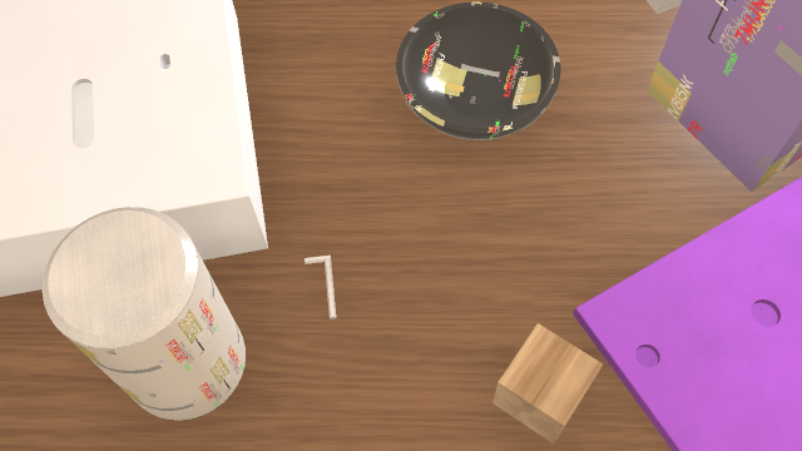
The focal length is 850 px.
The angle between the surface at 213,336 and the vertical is 0 deg.
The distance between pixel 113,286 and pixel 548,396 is 8.3 inches.
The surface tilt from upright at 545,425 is 0 deg.
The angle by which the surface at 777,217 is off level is 0 deg.
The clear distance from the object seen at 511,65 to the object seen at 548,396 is 4.9 inches.
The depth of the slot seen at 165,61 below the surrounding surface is 0.4 inches.
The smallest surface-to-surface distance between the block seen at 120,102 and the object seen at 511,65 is 3.7 inches.
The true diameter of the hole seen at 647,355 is 0.5 inches.
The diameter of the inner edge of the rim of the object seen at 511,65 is 3.7 inches.
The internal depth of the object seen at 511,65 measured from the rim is 1.1 inches.
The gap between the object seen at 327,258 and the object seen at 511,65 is 3.9 inches.
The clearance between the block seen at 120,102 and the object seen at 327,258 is 0.9 inches.
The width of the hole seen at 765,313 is 0.6 inches.
